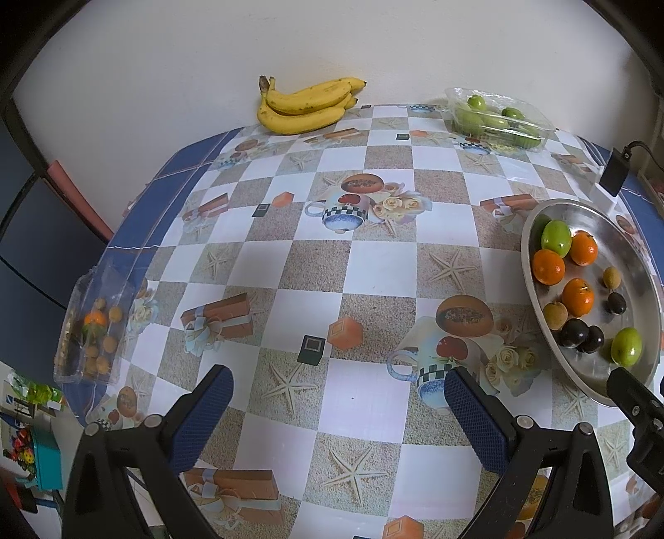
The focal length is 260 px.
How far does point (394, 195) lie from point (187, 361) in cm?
29.4

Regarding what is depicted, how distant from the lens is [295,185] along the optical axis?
320 millimetres

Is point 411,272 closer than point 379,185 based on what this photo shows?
Yes

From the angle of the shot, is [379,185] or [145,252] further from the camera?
[145,252]

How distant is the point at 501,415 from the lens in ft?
0.217

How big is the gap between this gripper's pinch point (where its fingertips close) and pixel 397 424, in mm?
87

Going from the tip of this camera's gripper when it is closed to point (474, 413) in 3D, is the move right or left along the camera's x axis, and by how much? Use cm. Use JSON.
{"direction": "right", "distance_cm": 5.2}

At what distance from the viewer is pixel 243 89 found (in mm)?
411

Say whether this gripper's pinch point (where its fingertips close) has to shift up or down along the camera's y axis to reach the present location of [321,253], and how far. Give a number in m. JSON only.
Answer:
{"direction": "up", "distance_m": 0.074}

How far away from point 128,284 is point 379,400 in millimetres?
407

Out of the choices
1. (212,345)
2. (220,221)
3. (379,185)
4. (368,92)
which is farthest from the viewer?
(368,92)

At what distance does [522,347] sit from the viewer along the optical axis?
170 mm

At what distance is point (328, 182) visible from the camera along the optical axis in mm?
309

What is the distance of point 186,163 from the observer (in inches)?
18.65

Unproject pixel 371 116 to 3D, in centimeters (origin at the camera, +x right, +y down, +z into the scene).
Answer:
(6.4, -32.7, 39.0)

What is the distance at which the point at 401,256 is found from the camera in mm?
236

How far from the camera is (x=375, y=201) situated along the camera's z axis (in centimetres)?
27.6

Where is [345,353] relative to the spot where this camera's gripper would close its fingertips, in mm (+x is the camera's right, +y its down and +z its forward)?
(7, 15, 71)

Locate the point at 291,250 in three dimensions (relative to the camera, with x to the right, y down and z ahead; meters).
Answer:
(-0.049, -0.045, 0.267)

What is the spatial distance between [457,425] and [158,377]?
300mm

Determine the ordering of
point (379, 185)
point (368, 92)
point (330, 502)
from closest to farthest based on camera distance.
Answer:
point (330, 502) < point (379, 185) < point (368, 92)

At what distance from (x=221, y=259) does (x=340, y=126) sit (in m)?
0.316

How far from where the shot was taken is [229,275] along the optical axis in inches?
10.60

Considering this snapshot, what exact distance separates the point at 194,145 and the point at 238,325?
601mm

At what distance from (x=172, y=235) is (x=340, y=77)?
0.435m

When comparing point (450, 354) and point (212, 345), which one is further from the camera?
point (212, 345)

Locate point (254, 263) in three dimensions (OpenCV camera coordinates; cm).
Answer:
(-9.1, -3.2, 26.9)
